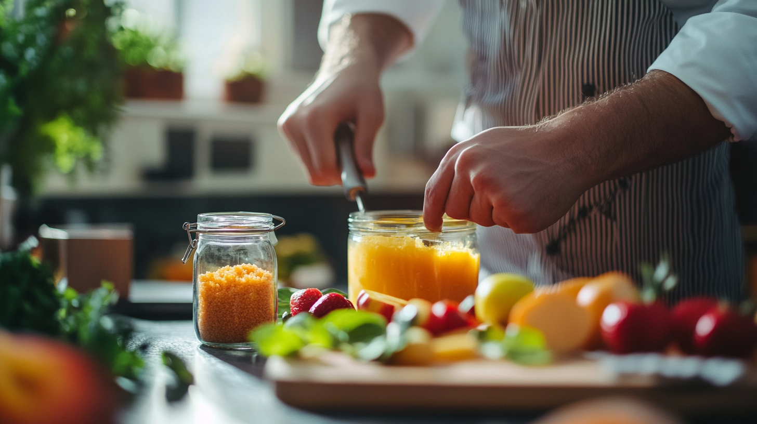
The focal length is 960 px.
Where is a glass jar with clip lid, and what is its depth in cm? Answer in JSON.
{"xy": [233, 276], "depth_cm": 85.2}
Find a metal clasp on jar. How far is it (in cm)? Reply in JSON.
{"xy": [223, 231], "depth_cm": 86.1}
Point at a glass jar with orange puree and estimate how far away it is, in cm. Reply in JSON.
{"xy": [411, 256], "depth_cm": 90.8}
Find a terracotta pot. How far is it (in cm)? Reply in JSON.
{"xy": [153, 83], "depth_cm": 235.7}
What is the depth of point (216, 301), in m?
0.842
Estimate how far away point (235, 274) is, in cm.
85.6
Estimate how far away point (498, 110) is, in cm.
114.2
